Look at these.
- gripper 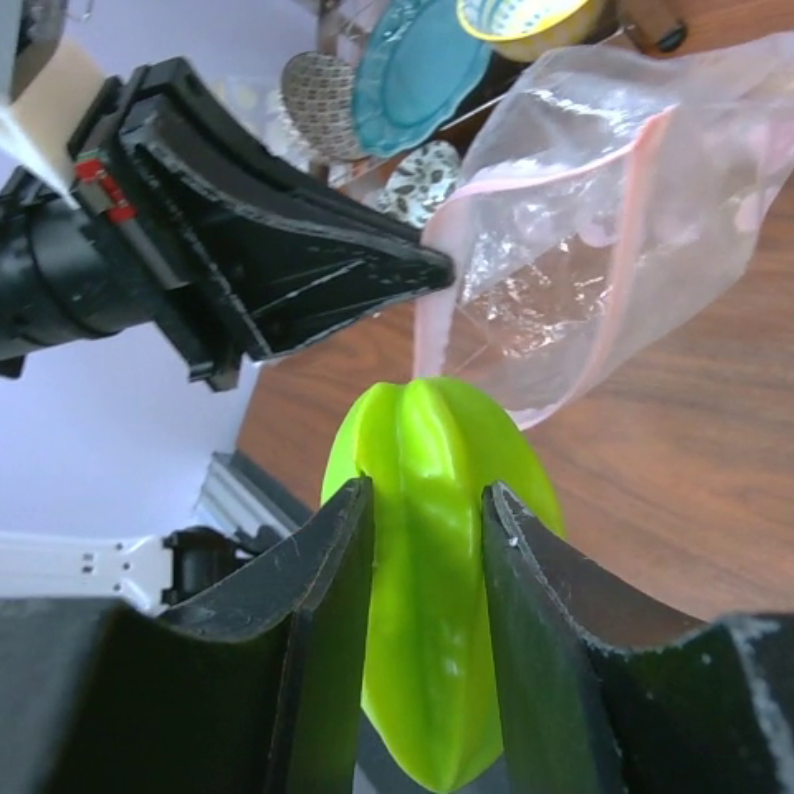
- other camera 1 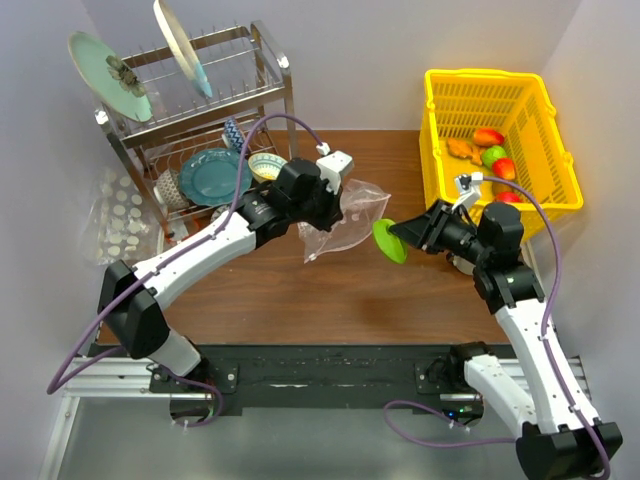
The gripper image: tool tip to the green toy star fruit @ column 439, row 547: 1.6 cm
